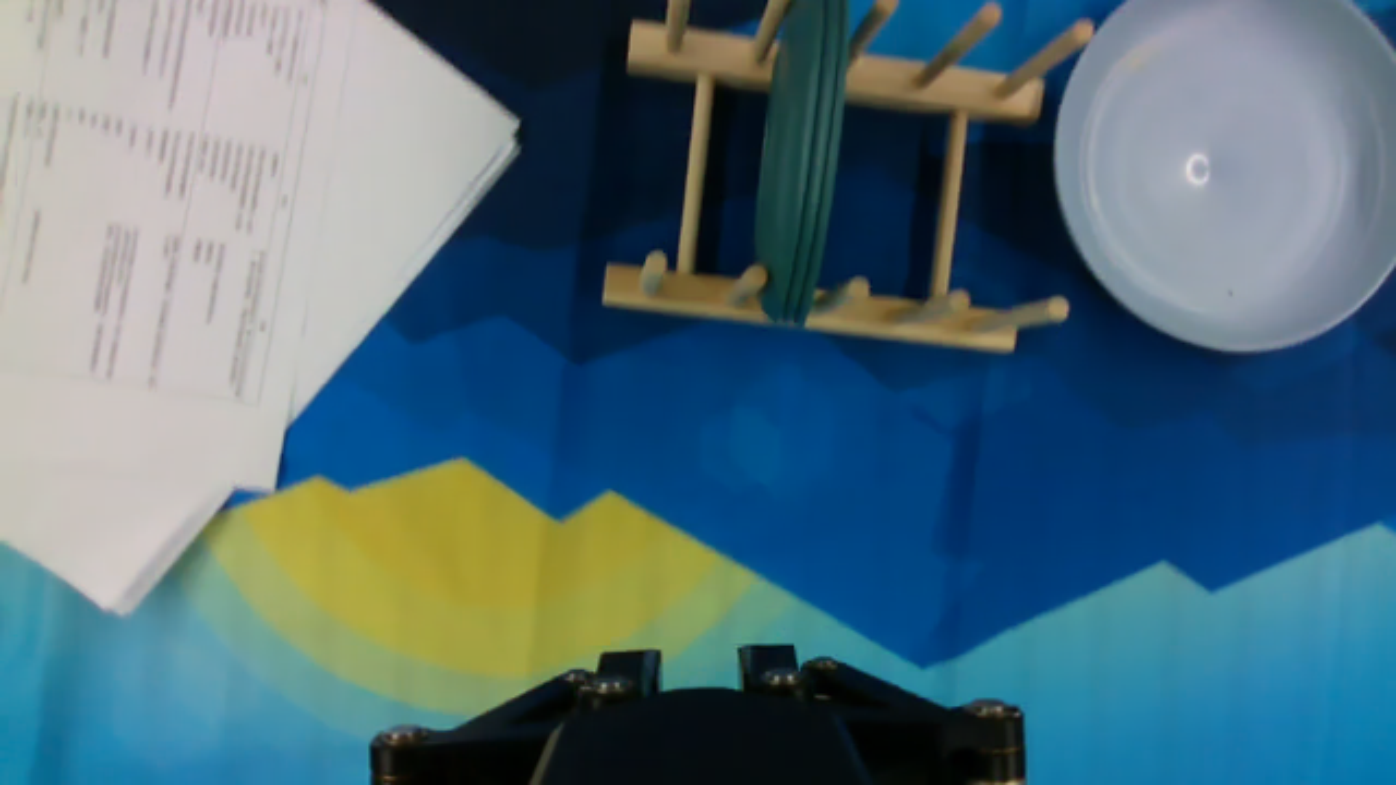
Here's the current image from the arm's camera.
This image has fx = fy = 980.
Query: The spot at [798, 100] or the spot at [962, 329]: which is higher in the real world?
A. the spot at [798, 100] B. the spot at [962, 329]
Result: A
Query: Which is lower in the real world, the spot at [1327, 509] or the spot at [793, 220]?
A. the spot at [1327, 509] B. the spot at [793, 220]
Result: A
